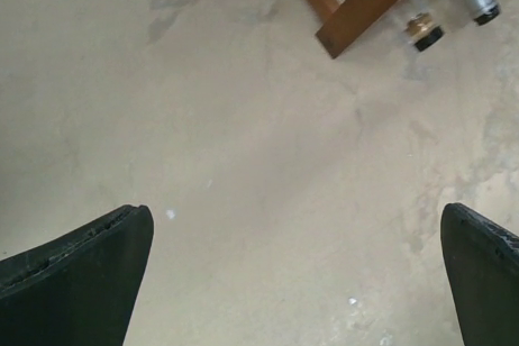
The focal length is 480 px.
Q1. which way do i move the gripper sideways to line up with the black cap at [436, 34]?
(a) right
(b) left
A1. a

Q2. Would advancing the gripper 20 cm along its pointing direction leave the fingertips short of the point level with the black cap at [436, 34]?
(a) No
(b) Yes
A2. b

